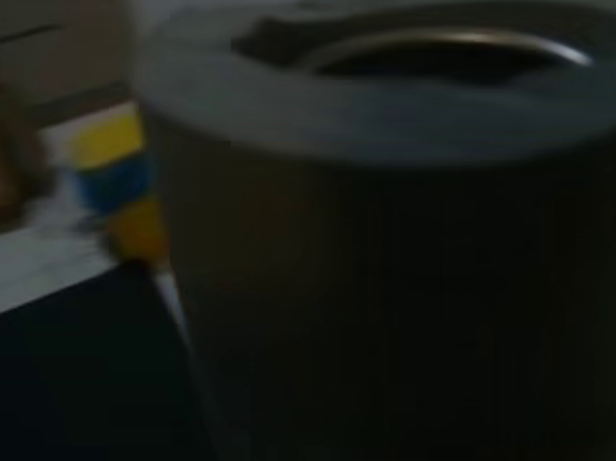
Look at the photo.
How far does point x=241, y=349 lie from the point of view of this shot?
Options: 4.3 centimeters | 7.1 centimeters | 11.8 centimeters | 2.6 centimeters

7.1 centimeters

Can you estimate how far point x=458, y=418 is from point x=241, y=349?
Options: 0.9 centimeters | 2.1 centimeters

2.1 centimeters

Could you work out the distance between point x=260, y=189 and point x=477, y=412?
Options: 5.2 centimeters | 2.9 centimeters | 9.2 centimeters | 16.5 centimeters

2.9 centimeters

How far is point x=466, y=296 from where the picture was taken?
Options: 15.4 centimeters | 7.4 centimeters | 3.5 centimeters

7.4 centimeters

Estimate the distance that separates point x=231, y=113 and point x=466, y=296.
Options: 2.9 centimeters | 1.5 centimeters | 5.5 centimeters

2.9 centimeters

